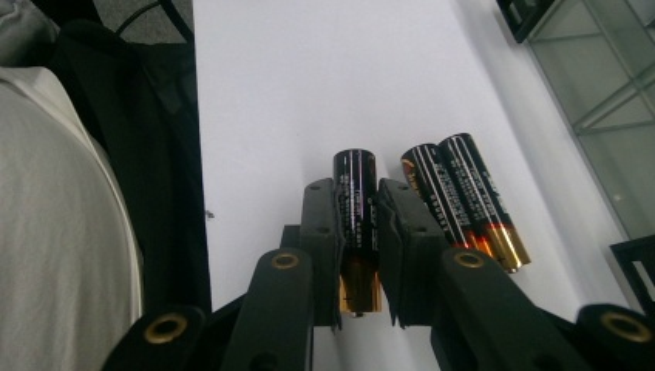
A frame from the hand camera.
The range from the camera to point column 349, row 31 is 154 mm.
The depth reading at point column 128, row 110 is 200 mm.
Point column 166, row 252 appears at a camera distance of 178 mm.
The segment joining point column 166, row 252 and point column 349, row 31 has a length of 145 mm.
